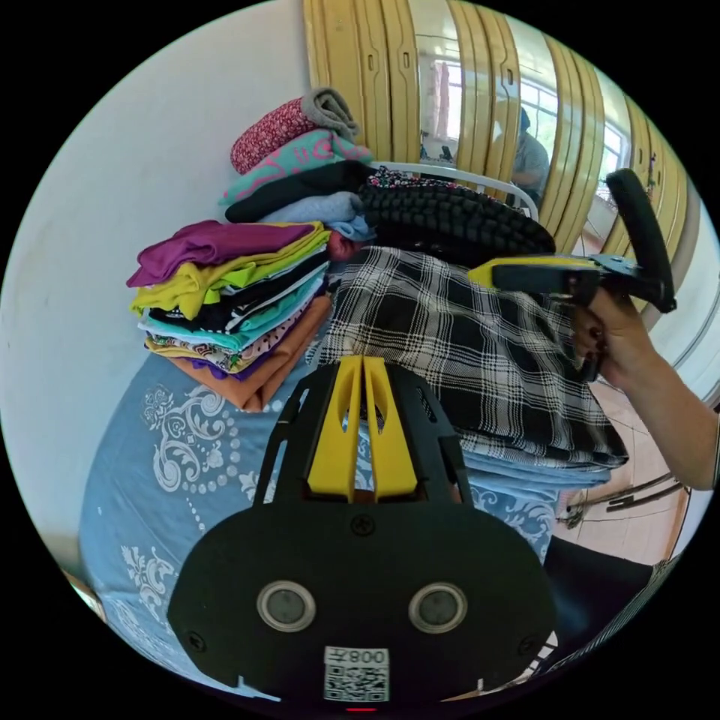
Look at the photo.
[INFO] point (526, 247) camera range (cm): 30.5
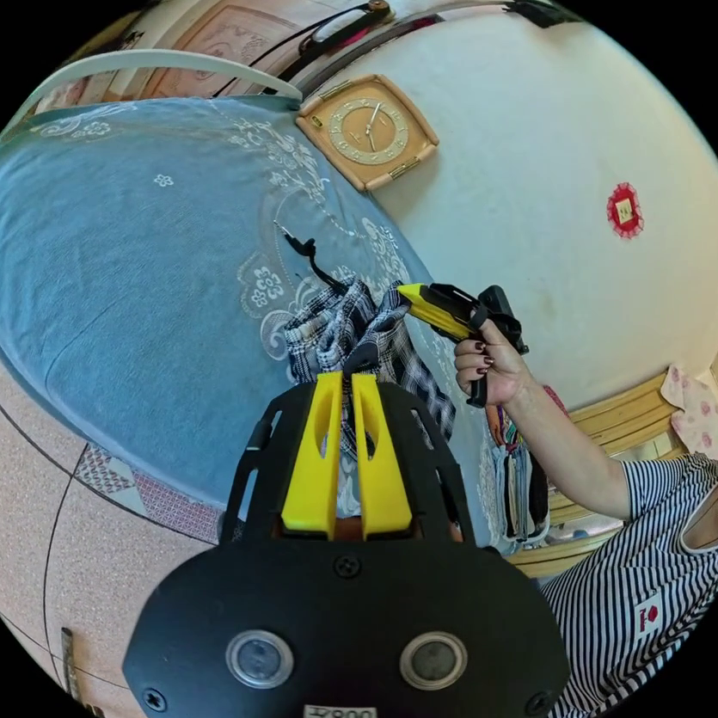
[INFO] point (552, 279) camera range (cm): 126.0
